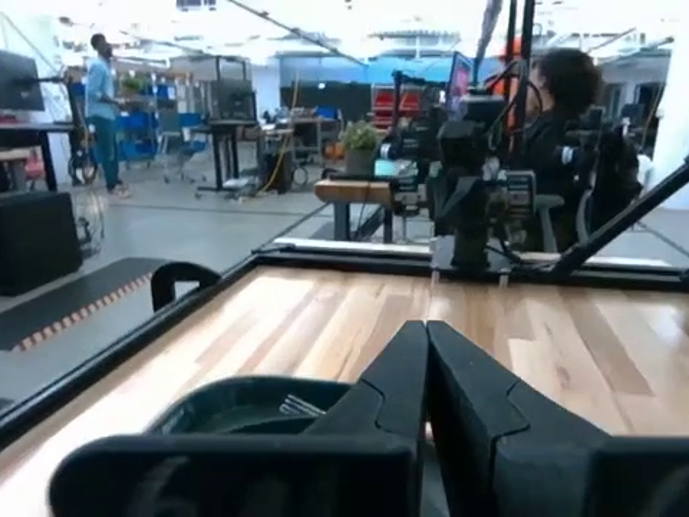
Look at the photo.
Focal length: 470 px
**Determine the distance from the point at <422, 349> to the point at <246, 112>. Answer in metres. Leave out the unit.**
5.75

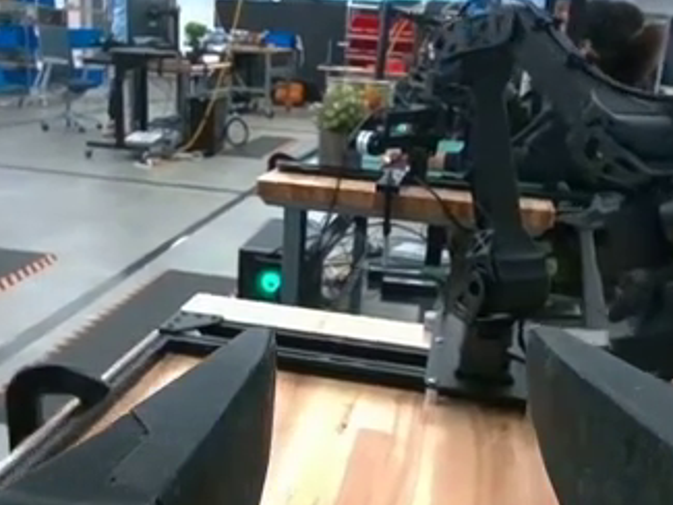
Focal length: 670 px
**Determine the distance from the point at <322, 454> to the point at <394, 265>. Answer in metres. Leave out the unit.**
2.00

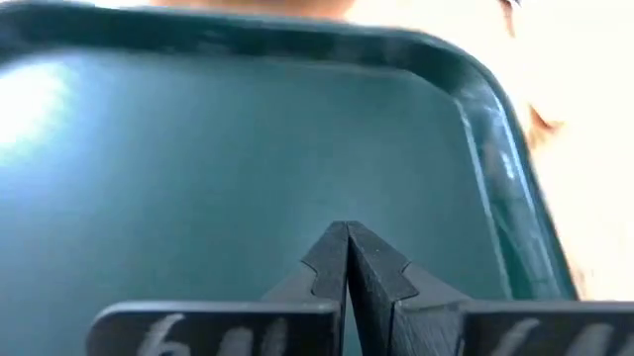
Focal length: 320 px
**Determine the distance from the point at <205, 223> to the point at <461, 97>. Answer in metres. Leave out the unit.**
0.17

